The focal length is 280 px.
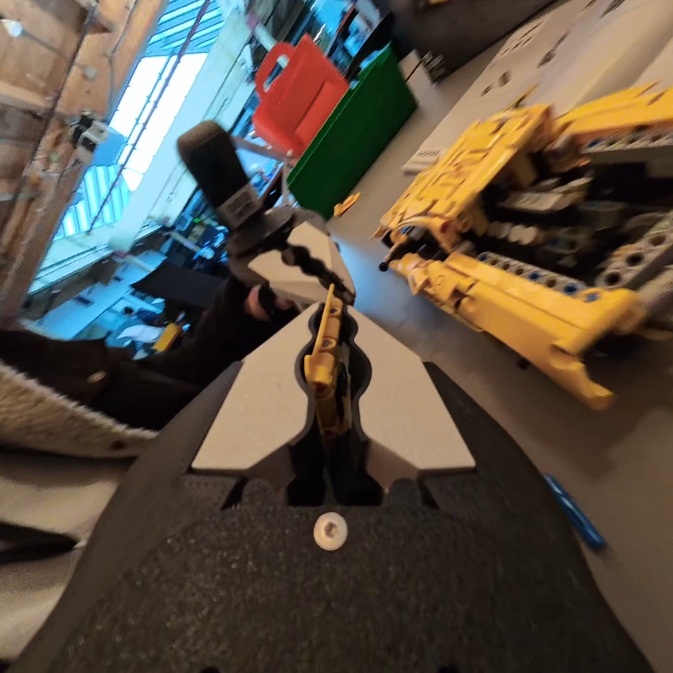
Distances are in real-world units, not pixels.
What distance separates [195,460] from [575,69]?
1.042 ft

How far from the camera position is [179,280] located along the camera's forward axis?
1265 mm

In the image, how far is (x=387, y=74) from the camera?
0.482 m

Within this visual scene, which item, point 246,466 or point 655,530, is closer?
point 246,466

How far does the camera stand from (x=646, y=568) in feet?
0.283

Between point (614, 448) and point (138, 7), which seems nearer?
point (614, 448)

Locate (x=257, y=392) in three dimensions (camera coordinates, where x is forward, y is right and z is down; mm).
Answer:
(83, -23, 17)

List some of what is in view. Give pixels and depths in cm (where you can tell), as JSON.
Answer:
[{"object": "green bin", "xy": [353, 145], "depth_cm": 53.3}, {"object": "blue strip", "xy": [571, 510]}]

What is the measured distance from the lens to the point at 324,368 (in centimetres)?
9.3

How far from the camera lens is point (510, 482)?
0.199 ft

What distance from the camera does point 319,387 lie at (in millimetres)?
90

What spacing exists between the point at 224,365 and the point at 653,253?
0.397m

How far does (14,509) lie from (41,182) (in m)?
5.598

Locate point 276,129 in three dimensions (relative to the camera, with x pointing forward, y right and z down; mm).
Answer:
(955, -204, -700)

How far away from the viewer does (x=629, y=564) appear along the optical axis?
0.089 meters

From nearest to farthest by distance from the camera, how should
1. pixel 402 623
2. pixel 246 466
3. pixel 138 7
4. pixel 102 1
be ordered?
pixel 402 623
pixel 246 466
pixel 102 1
pixel 138 7

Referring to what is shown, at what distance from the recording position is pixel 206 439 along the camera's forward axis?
0.070 m

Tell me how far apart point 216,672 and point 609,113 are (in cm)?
21.6
